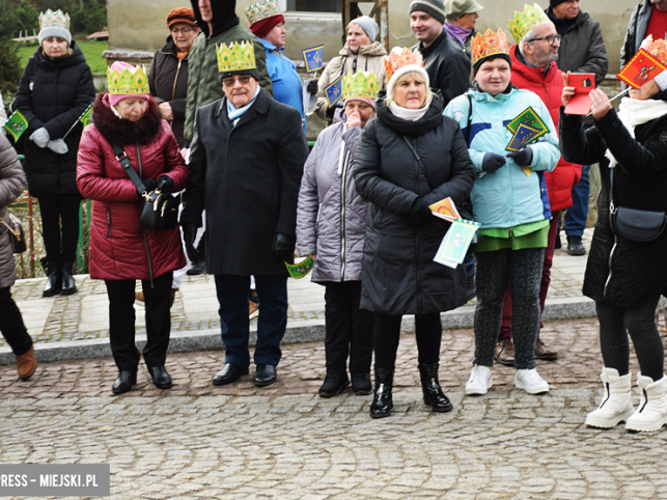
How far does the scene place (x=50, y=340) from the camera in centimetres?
1424

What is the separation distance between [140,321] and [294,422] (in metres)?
5.32

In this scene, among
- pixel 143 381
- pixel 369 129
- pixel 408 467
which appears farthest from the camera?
pixel 143 381

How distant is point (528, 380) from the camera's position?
1097 centimetres

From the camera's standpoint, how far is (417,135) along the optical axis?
1021cm

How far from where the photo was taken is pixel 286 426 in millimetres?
10266

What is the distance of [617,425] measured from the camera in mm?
9835

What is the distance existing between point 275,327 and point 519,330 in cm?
183

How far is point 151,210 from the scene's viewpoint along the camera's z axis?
1125 centimetres

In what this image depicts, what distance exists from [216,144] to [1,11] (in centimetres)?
4420

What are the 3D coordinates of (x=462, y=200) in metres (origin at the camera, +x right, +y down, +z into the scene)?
(0.73, -0.28, 10.19)

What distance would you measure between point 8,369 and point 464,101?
4.51 meters

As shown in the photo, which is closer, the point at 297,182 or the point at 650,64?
the point at 650,64

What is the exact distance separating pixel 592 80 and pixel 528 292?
2071mm

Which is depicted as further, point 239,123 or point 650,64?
point 239,123

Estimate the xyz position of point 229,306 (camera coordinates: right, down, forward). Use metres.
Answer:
(-0.70, 0.38, 12.16)

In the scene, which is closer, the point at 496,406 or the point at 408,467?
the point at 408,467

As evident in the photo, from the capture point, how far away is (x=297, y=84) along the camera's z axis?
15.1 metres

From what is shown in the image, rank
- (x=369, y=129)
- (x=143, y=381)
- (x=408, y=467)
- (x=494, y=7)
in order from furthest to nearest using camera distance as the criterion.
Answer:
1. (x=494, y=7)
2. (x=143, y=381)
3. (x=369, y=129)
4. (x=408, y=467)

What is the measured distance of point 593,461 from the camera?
880 centimetres

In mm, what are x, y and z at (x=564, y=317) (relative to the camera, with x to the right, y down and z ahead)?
(1899, 558, 14791)

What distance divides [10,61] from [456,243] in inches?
1276

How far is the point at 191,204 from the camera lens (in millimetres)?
11974
